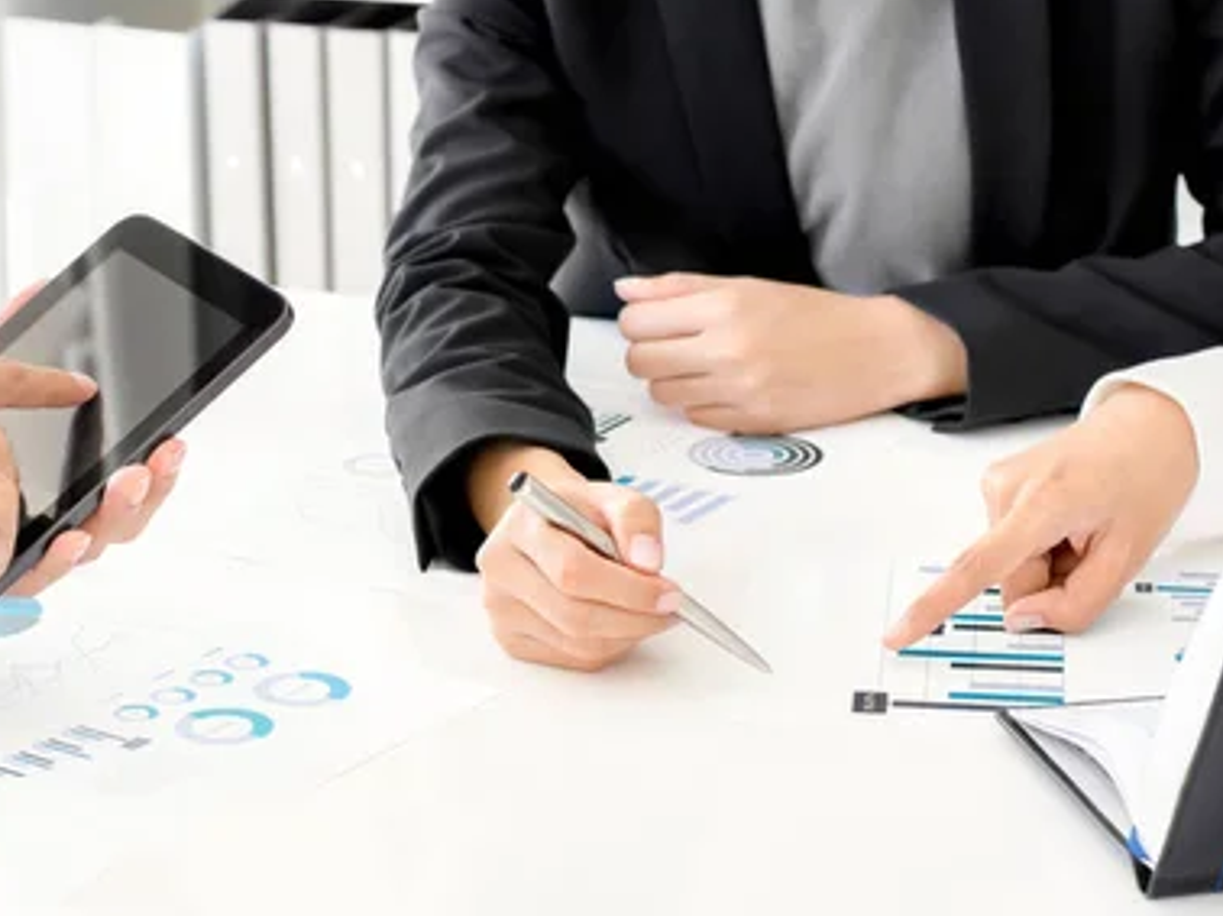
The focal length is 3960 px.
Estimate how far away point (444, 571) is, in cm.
160.6
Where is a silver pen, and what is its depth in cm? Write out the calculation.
Location: (609, 551)
Opposite edges: (512, 480), (768, 671)
Apparent size = √((768 − 512)² + (671 − 480)²) = 319 px
True size ≈ 12.2 cm
Depth = focal length × true size ÷ apparent size = 3960 × 12.2 ÷ 319 = 151.4 cm
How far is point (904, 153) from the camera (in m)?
1.894
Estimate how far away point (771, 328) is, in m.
1.759
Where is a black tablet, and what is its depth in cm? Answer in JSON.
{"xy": [134, 367], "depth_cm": 153.6}
